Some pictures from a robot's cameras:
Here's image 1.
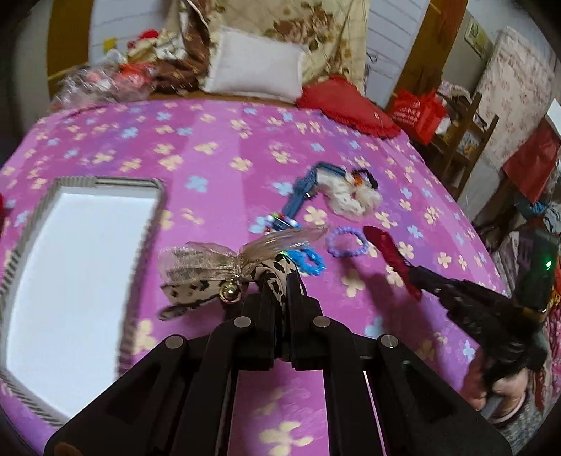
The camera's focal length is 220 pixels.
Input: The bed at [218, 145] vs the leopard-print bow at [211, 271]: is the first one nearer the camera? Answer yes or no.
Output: No
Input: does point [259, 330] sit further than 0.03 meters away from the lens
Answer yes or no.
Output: Yes
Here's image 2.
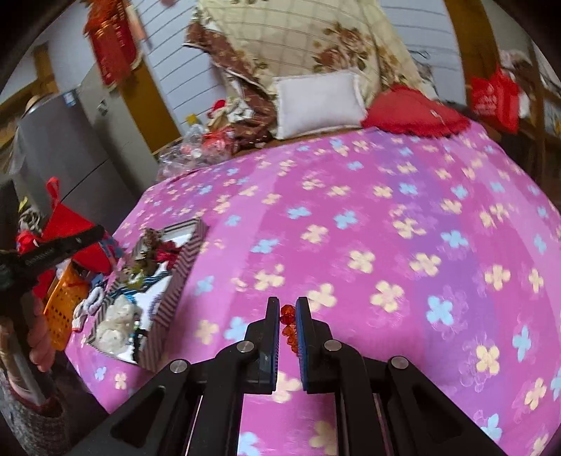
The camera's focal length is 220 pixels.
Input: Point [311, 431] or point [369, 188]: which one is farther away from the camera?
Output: Point [369, 188] sits farther back.
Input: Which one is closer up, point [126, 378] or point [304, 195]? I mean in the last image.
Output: Point [126, 378] is nearer the lens.
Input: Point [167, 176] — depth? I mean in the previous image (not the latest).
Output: Roughly 0.318 meters.
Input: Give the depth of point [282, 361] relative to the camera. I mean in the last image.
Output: Around 0.220 meters.
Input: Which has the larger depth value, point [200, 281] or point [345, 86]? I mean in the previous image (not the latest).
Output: Point [345, 86] sits farther back.
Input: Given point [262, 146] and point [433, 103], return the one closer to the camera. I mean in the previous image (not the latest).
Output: It's point [262, 146].
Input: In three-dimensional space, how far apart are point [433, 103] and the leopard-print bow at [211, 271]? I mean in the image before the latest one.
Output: Best guess: 1.408 meters.
